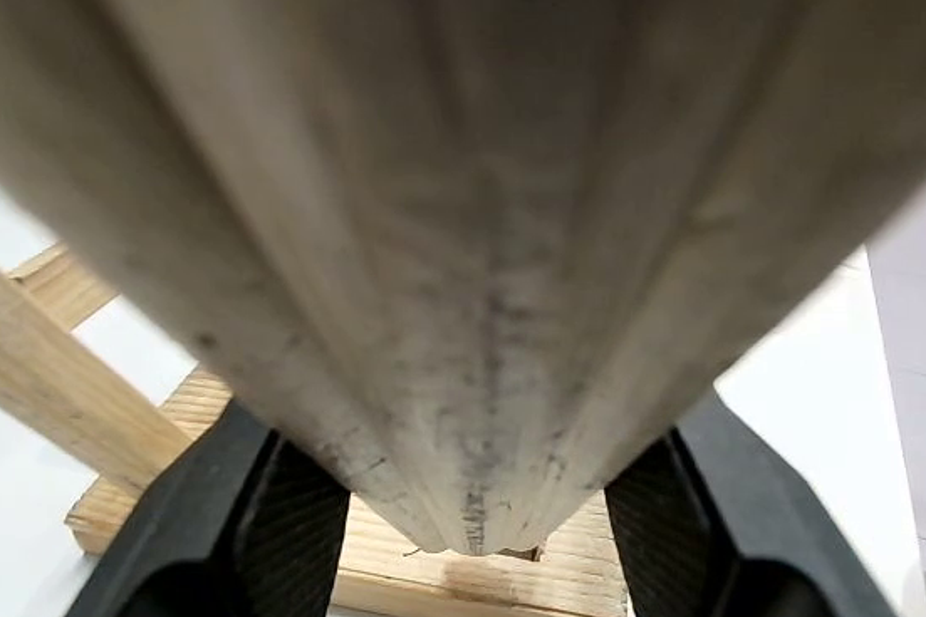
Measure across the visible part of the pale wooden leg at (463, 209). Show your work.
Actual span ~ 6.7 cm
Edges: (27, 209), (899, 209)
Span in the image = 899 - 27 = 872 px
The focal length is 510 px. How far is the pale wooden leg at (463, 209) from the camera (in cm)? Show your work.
Depth = focal length * actual span / span in the image = 510 * 6.7 / 872 = 3.9 cm
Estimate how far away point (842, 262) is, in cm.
4.3
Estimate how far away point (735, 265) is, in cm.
4.2
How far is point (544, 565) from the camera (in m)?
0.188
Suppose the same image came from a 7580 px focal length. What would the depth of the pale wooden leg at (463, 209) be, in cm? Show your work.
Depth = focal length * actual span / span in the image = 7580 * 6.7 / 872 = 58.2 cm
